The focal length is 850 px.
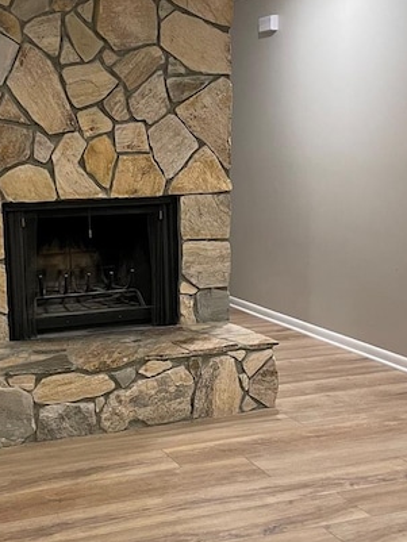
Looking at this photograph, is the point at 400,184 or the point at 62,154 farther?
the point at 400,184

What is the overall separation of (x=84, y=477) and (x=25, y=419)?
480mm

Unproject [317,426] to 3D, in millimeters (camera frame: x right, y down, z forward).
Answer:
(512, 708, 3927)

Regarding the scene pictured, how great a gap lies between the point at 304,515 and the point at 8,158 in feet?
6.59

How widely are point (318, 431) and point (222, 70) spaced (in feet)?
5.86

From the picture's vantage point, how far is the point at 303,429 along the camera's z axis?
3887 mm

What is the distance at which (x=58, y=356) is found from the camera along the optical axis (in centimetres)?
381

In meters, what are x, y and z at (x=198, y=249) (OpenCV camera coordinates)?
(-0.03, -0.11, 4.28)

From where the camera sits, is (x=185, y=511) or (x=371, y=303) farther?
(x=371, y=303)

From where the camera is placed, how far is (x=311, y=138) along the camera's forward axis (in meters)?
5.38

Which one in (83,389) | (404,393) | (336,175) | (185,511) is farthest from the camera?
(336,175)

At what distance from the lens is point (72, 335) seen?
411cm

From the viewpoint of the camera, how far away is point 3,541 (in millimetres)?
2774

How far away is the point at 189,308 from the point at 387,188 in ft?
4.37

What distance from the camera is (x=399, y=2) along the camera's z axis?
458 cm

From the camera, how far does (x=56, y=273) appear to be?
4.34m

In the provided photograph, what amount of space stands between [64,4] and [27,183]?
2.68ft

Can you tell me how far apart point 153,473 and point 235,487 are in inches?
13.4

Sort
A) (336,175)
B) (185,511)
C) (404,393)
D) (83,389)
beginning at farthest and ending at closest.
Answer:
(336,175)
(404,393)
(83,389)
(185,511)

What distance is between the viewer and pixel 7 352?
382cm

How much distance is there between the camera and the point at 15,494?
10.3 feet

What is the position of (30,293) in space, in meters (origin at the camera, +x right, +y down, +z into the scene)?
(-0.83, 0.11, 4.01)
